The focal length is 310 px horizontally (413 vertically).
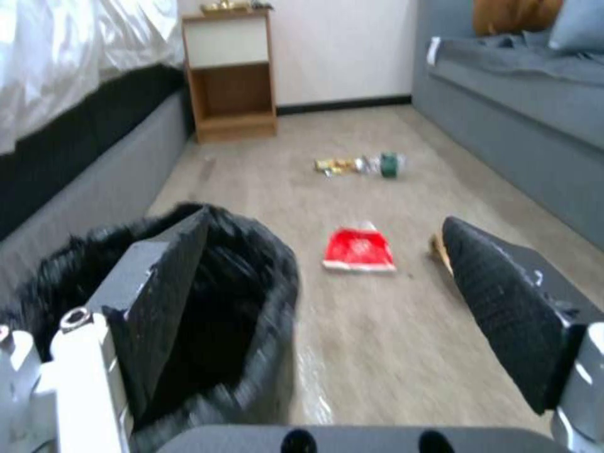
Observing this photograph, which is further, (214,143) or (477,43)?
(214,143)

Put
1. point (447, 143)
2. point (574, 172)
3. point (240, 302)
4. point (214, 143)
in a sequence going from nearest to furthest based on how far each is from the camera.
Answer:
point (240, 302) → point (574, 172) → point (447, 143) → point (214, 143)

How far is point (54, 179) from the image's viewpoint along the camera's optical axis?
0.682 metres

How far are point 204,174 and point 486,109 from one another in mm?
1070

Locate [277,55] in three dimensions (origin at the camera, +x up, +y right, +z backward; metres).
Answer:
(0.719, -0.136, -1.719)

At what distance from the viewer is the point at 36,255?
0.601 m

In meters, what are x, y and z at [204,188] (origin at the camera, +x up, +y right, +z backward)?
(0.107, -0.359, -1.133)

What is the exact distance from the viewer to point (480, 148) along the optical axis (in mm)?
1173

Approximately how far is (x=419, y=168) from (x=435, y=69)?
537 mm

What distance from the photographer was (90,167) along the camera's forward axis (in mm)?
810

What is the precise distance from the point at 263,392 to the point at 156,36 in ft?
3.791

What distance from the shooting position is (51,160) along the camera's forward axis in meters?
0.676

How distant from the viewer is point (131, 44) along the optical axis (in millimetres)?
937

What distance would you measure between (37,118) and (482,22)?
156.6 cm

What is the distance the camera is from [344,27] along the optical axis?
170.1 cm

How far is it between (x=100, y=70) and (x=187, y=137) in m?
0.698

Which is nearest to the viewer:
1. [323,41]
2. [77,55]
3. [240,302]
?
[240,302]

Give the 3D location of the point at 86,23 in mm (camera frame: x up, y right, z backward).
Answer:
(355, -502, -713)

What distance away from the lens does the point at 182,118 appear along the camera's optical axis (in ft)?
4.764

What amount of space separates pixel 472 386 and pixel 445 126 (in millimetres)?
1144

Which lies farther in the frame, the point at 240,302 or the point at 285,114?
the point at 285,114

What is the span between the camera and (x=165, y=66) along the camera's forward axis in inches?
54.04

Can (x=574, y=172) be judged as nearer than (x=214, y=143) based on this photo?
Yes
